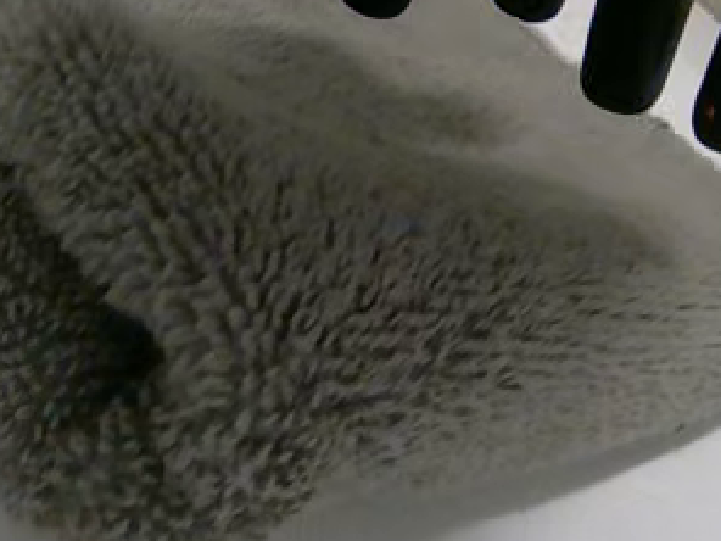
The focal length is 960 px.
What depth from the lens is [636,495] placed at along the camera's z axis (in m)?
0.192

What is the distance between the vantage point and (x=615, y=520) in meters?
0.182

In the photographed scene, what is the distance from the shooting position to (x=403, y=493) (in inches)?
6.20

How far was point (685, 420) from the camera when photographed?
21.7cm

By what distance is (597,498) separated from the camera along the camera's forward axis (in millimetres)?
184
